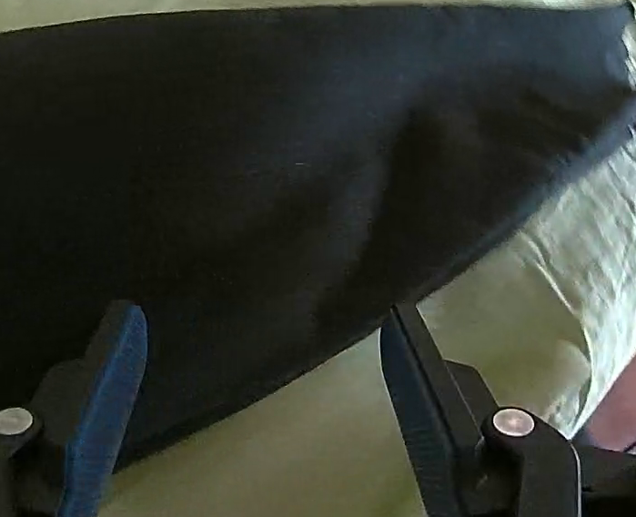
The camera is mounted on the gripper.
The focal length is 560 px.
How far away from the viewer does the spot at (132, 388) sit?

Approximately 10.5 centimetres.

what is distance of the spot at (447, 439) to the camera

Close to 8.2 centimetres.

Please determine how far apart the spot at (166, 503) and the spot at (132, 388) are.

Close to 6.6 centimetres.

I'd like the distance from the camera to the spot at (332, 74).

Looks like 21.6 centimetres.

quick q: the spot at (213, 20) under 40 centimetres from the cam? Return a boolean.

True

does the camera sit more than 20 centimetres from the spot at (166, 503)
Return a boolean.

False

